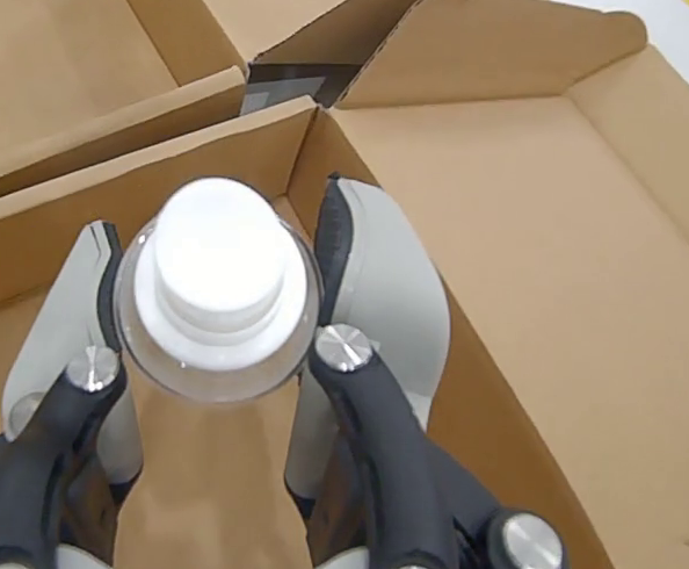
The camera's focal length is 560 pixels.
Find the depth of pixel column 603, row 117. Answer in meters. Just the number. 0.355
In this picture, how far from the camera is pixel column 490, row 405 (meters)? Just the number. 0.211
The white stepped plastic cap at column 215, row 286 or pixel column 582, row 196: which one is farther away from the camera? pixel column 582, row 196
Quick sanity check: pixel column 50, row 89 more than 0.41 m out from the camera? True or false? False.
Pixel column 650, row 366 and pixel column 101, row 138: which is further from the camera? pixel column 650, row 366
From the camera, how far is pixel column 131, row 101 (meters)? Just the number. 0.269
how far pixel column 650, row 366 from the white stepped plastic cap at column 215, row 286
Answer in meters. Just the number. 0.218
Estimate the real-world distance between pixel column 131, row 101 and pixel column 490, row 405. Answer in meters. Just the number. 0.220
